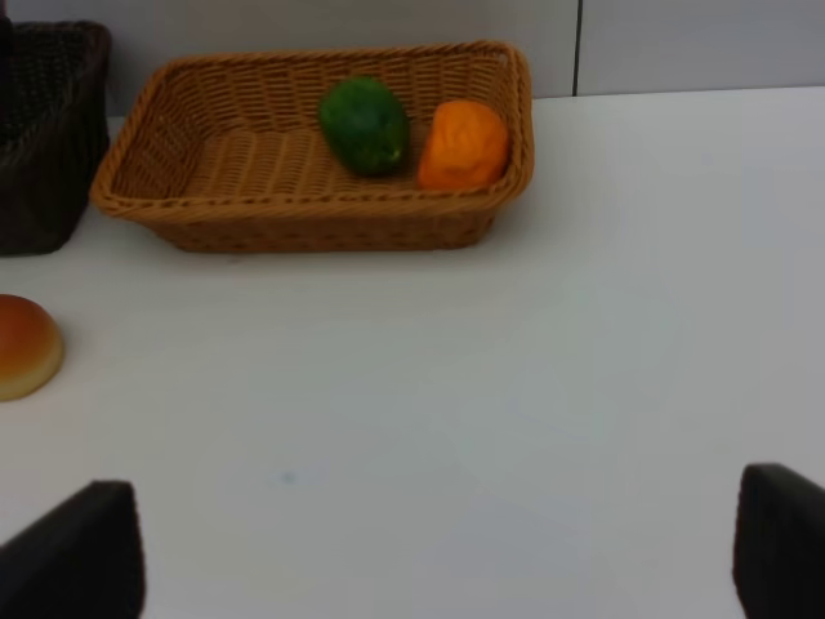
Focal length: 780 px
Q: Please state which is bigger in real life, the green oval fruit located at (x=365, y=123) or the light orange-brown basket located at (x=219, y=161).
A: The light orange-brown basket.
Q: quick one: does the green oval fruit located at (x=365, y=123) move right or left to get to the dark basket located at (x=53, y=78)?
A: Left.
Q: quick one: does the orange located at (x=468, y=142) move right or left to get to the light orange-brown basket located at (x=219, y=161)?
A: Left.
